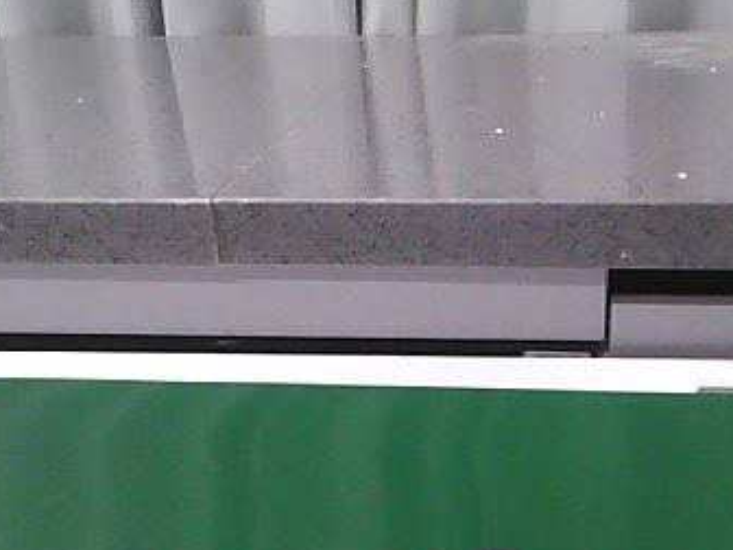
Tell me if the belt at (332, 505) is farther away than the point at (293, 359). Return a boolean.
False
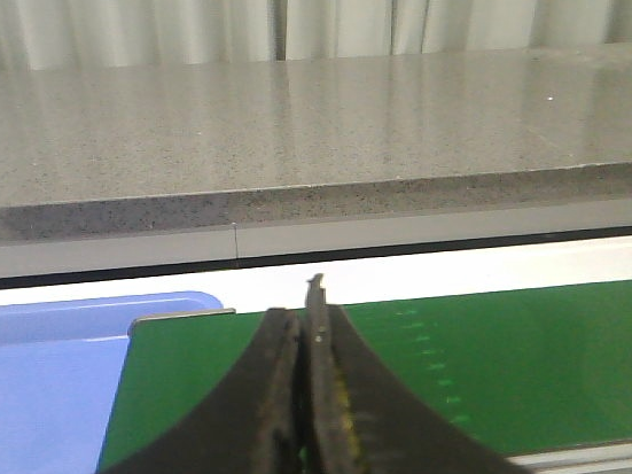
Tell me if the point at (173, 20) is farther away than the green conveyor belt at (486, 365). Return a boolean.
True
